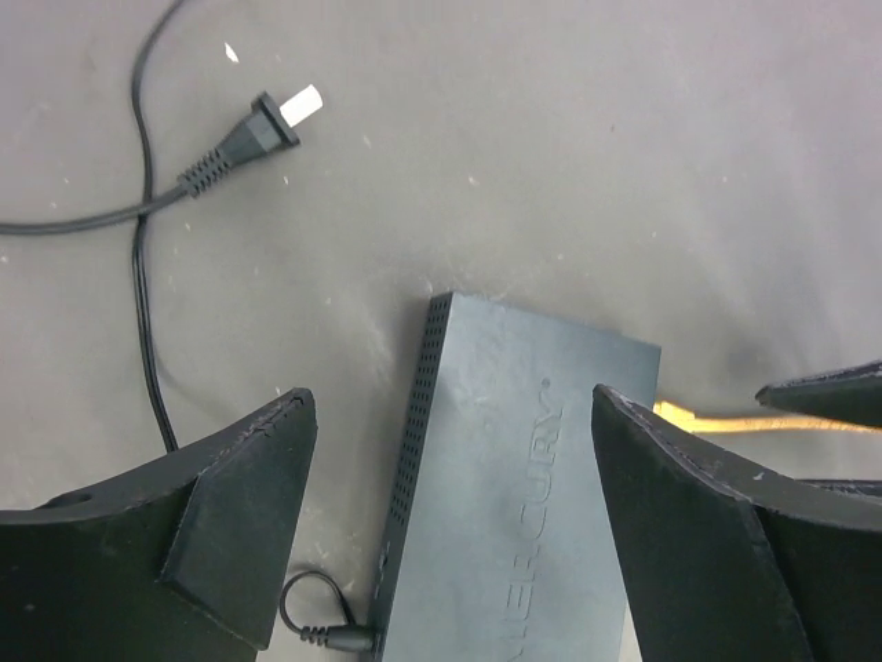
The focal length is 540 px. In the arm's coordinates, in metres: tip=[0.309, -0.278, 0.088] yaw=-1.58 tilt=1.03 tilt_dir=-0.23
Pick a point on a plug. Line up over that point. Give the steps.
Plug: at (265, 131)
Spot straight below the gripper: (392, 400)
Offset right in the picture ≈ -0.052 m
Offset up in the picture ≈ 0.091 m
Picture right, in the arm's axes = (cos(yaw), sin(yaw)) = (cos(-1.58), sin(-1.58)) = (-0.009, -1.000)
Picture up, in the arm's axes = (-sin(yaw), cos(yaw)) = (1.000, -0.009)
Move = offset right × picture right + offset up × picture up = -0.052 × (-0.009, -1.000) + 0.091 × (1.000, -0.009) = (0.091, 0.051) m
New position = tip + move = (0.309, -0.278) + (0.091, 0.051) = (0.400, -0.227) m
Distance to move = √(0.091² + 0.051²) = 0.104 m
Already lined up (within 0.02 m)? 0.104 ≥ 0.02, so no
